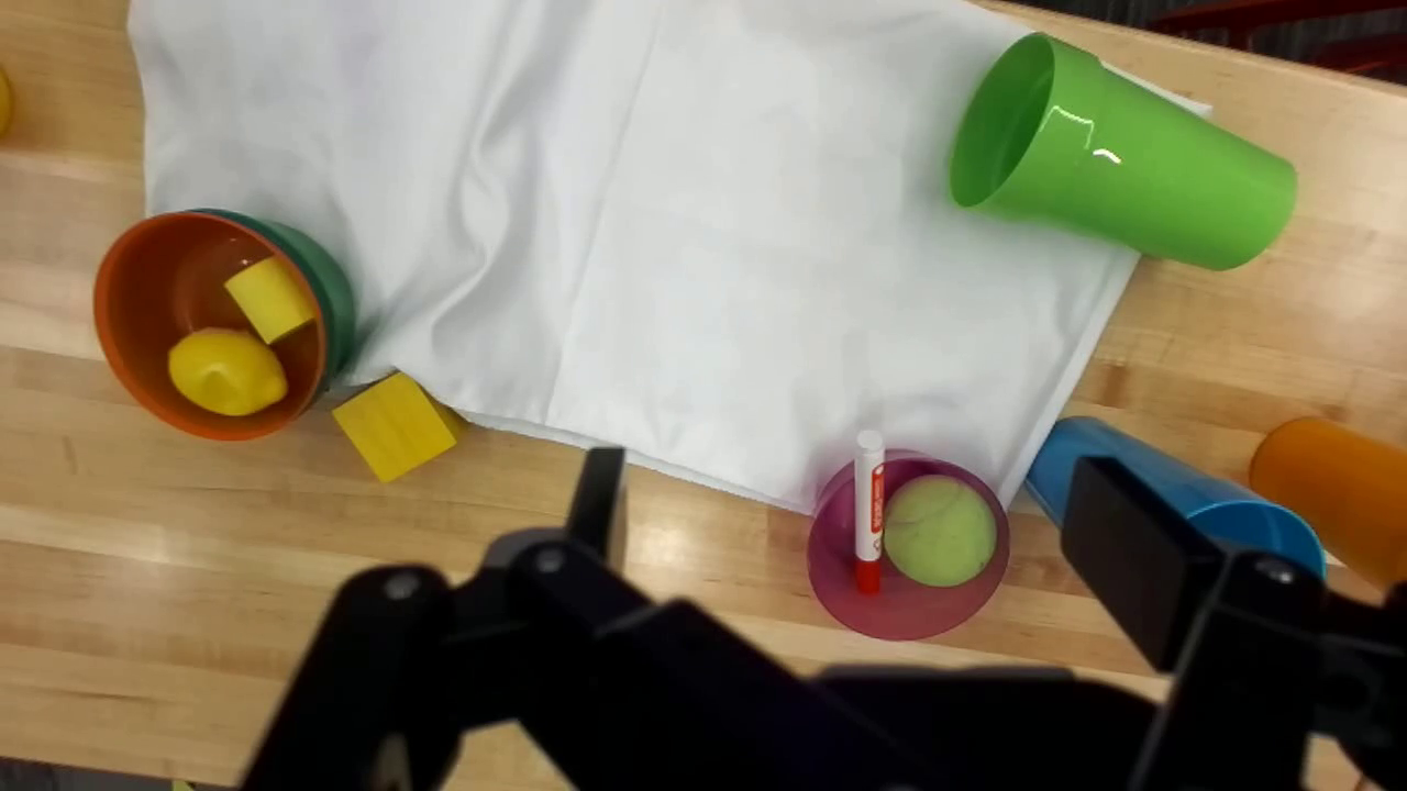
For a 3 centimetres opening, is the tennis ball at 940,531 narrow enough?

No

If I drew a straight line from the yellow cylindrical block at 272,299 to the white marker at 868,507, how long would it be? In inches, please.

13.4 inches

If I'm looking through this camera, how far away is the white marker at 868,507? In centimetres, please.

46.5 centimetres

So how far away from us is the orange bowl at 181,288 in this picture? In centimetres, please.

45.0 centimetres

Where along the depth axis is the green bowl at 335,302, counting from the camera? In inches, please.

16.8 inches

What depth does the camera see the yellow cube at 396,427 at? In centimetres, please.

45.4 centimetres

